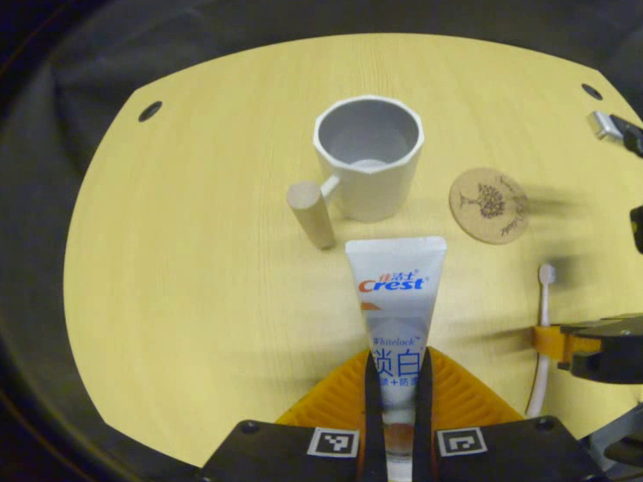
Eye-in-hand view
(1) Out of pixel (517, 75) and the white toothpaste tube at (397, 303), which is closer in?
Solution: white toothpaste tube at (397, 303)
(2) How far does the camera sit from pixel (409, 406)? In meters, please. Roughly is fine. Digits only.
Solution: 0.10
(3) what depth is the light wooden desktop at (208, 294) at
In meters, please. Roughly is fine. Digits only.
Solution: 0.29
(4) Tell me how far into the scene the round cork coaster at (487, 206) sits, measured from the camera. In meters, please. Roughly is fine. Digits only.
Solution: 0.26
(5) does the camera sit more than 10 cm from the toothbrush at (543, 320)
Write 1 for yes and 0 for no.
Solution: 1
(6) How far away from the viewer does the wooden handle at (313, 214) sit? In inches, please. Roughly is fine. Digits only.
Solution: 8
